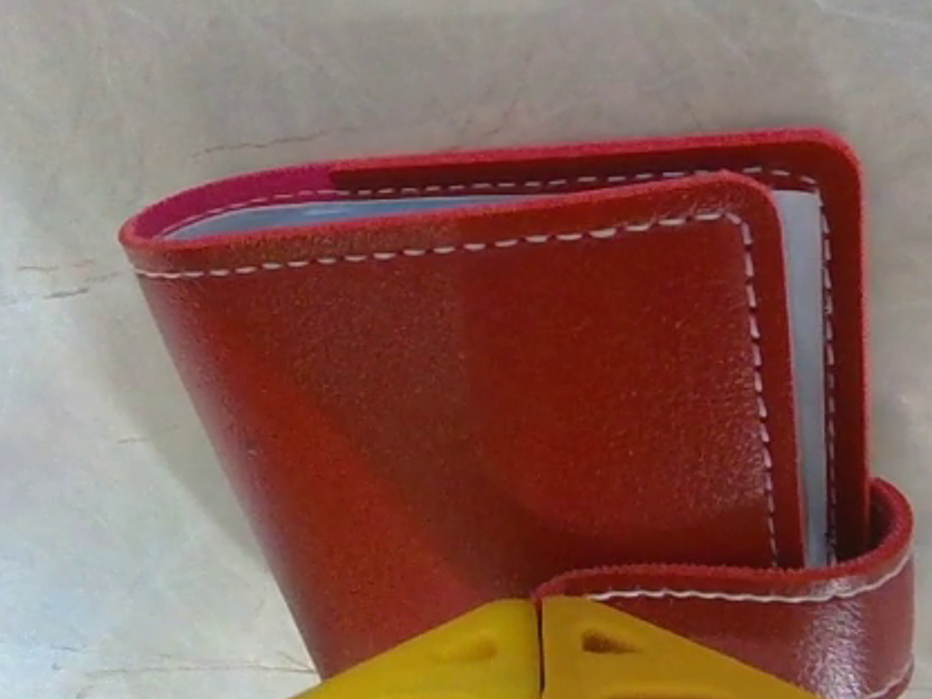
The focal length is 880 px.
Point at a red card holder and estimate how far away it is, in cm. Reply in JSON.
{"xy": [525, 393], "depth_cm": 8.7}
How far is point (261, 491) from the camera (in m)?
0.099
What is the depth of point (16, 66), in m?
0.113
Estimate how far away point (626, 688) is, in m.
0.071
